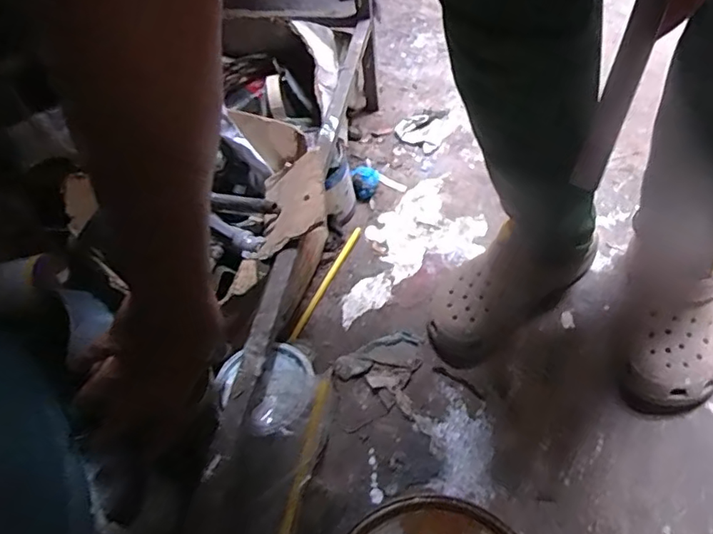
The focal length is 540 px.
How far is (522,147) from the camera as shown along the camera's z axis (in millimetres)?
555

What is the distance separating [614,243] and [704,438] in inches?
11.62

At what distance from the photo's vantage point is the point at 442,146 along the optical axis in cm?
97.1

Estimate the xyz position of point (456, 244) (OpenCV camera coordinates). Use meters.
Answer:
(0.157, -0.036, 0.825)

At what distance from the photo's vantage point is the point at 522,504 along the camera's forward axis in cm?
57.5

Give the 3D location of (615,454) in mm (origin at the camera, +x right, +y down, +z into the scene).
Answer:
(293, 211, 594)

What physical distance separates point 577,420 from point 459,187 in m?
0.42

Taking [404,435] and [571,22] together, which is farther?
[404,435]

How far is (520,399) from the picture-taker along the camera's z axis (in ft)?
2.14

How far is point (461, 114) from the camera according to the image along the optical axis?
1013mm

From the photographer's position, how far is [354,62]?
84.9 cm

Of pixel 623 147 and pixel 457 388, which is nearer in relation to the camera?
pixel 457 388

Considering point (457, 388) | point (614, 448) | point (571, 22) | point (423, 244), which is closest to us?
point (571, 22)

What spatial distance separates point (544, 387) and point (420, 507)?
313 millimetres

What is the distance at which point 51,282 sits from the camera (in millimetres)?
607

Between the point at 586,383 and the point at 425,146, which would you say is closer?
the point at 586,383

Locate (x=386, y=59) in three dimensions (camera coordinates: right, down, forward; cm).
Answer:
(7.0, -46.7, 119.7)

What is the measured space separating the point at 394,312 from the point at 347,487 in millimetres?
242

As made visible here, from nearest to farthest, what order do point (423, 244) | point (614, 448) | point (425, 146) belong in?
point (614, 448)
point (423, 244)
point (425, 146)

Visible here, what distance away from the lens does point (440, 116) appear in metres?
1.02

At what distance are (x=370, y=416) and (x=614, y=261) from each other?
0.41 metres

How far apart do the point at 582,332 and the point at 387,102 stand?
59.8 centimetres

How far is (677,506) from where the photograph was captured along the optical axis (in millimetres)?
555
